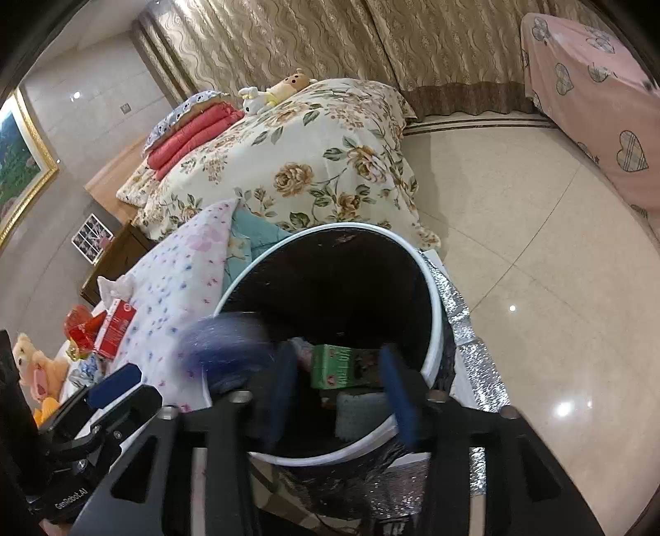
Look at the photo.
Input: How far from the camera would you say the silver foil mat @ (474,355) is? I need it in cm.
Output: That's 34.7 centimeters.
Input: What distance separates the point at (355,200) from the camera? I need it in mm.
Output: Estimated at 784 millimeters.
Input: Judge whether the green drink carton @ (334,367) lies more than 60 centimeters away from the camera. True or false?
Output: False.
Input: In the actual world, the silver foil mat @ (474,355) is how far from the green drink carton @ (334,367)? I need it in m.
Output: It comes to 0.239 meters.
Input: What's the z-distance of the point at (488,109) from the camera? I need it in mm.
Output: Approximately 1263 millimeters.
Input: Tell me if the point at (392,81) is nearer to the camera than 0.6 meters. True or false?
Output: False.
